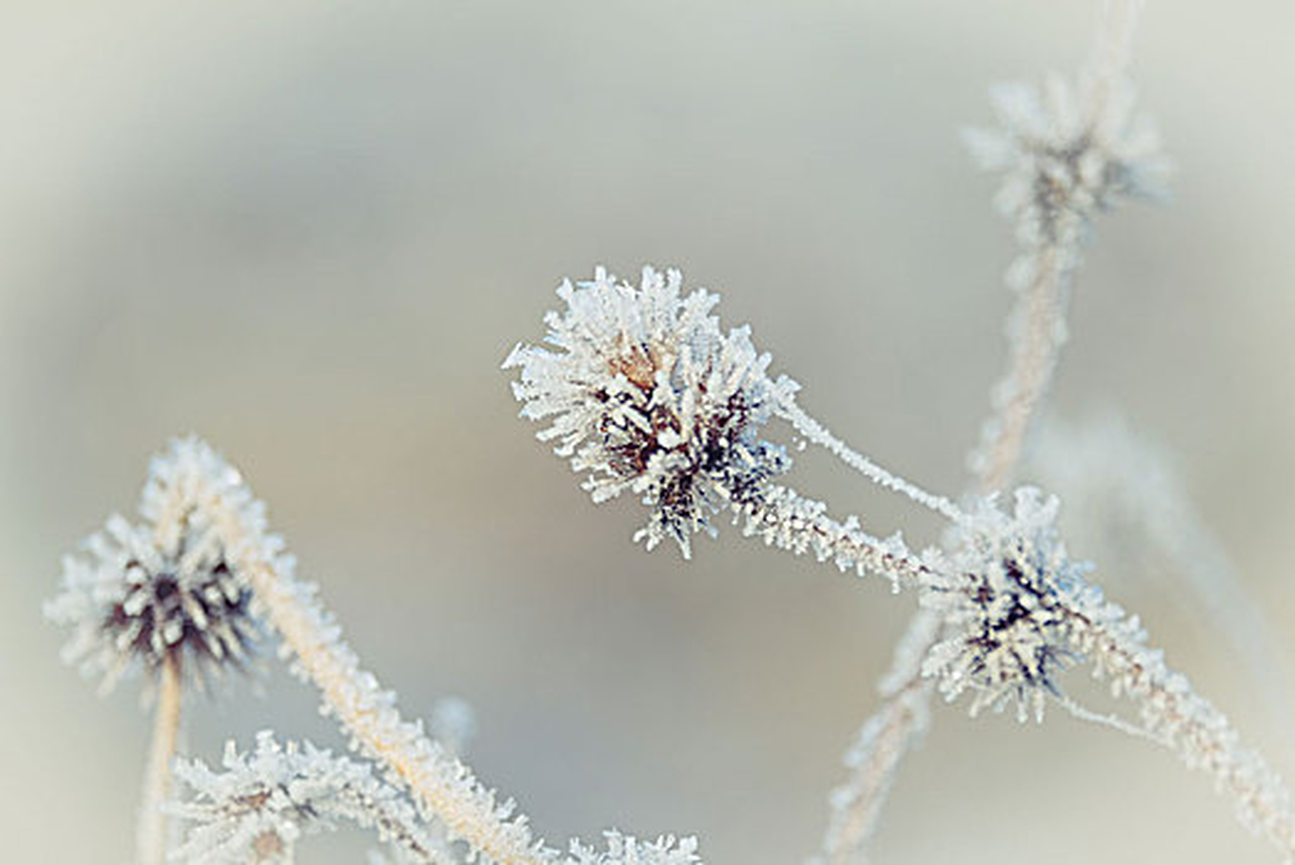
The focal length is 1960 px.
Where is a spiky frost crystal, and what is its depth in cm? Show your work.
Location: (653, 399)
Endpoints: (559, 295), (755, 495)
Size in pixels = sqrt((755 - 559)^2 + (495 - 295)^2) = 280 px
Actual size: about 1.8 cm
Depth = focal length * actual size / size in pixels = 1960 * 1.8 / 280 = 12.6 cm
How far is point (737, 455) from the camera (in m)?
0.126
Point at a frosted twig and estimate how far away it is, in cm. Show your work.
Location: (826, 537)
Endpoints: (735, 500), (925, 577)
Size in pixels = sqrt((925 - 735)^2 + (577 - 500)^2) = 205 px
Actual size: about 1.3 cm
Depth = focal length * actual size / size in pixels = 1960 * 1.3 / 205 = 12.4 cm
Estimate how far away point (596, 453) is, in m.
0.126
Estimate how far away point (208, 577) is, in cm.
14.3
